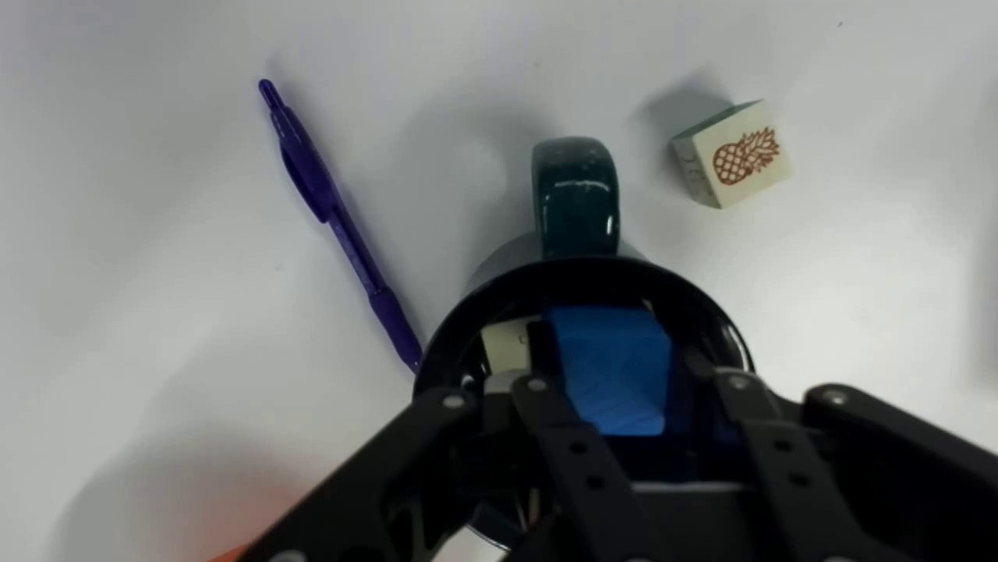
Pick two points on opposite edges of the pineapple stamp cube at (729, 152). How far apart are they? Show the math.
Real size ≈ 3.3 cm
Edges: (712, 116), (749, 195)
Size in the image = √((749 − 712)² + (195 − 116)²) = 87 px
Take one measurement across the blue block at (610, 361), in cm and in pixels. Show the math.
Real size ≈ 3.6 cm
Edges: (610, 307), (610, 435)
Size in the image = 435 − 307 = 128 px
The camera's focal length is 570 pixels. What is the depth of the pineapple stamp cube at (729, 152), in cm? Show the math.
Distance from the camera = focal length × real size ÷ size in the image = 570 × 3.3 ÷ 87 = 21.6 cm
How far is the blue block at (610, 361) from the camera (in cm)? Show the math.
Distance from the camera = focal length × real size ÷ size in the image = 570 × 3.6 ÷ 128 = 16.0 cm
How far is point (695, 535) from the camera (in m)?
0.09
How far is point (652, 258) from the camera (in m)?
0.25
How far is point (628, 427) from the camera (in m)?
0.15
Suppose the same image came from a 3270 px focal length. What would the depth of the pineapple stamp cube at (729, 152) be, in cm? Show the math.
Distance from the camera = focal length × real size ÷ size in the image = 3270 × 3.3 ÷ 87 = 124.0 cm
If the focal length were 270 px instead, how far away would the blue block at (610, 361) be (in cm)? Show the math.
Distance from the camera = focal length × real size ÷ size in the image = 270 × 3.6 ÷ 128 = 7.6 cm
